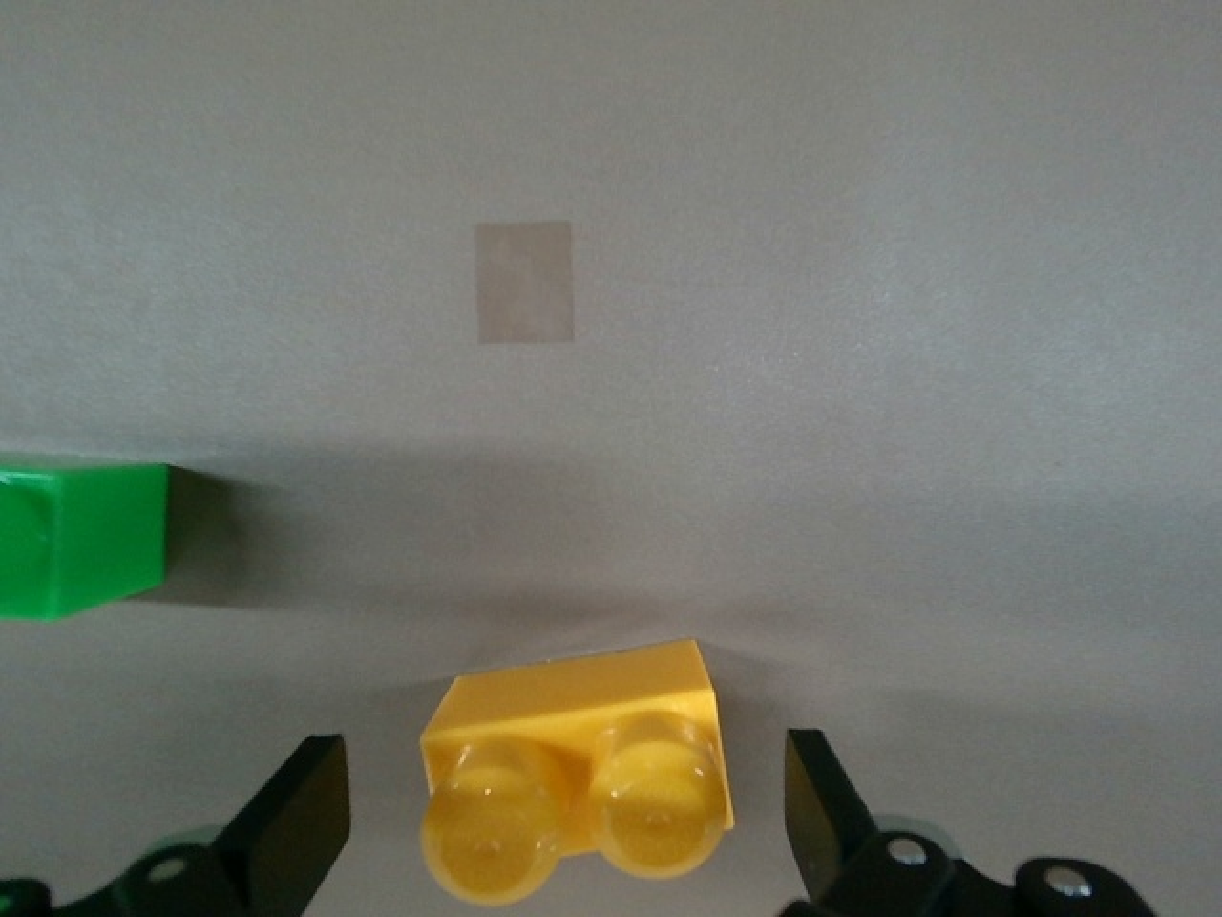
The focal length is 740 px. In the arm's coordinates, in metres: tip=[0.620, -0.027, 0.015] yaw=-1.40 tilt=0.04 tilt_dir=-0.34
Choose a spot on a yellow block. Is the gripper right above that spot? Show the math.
Yellow block: pixel (592, 753)
Where the gripper would land: (570, 746)
Offset right in the picture ≈ 0.005 m
Offset up in the picture ≈ 0.003 m
Picture right, in the arm's axes = (cos(yaw), sin(yaw)) = (cos(-1.40), sin(-1.40)) = (0.170, -0.985)
Picture up, in the arm's axes = (-sin(yaw), cos(yaw)) = (0.985, 0.170)
Move = offset right · picture right + offset up · picture up = 0.005 · (0.170, -0.985) + 0.003 · (0.985, 0.170) = (0.004, -0.004) m
Target = tip + move = (0.620, -0.027) + (0.004, -0.004) = (0.624, -0.031) m
Length of the move = √(0.004² + (-0.004)²) = 0.006 m
Lined up (within 0.02 m)? 0.006 < 0.02, so yes
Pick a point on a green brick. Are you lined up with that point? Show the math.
Green brick: pixel (83, 524)
Where the gripper would land: (570, 746)
Offset right in the picture ≈ -0.102 m
Offset up in the picture ≈ 0.052 m
Picture right, in the arm's axes = (cos(yaw), sin(yaw)) = (cos(-1.40), sin(-1.40)) = (0.170, -0.985)
Picture up, in the arm's axes = (-sin(yaw), cos(yaw)) = (0.985, 0.170)
Move = offset right · picture right + offset up · picture up = -0.102 · (0.170, -0.985) + 0.052 · (0.985, 0.170) = (0.034, 0.109) m
Target = tip + move = (0.620, -0.027) + (0.034, 0.109) = (0.654, 0.082) m
Length of the move = √(0.034² + 0.109²) = 0.114 m
Lined up (within 0.02 m)? 0.114 ≥ 0.02, so no
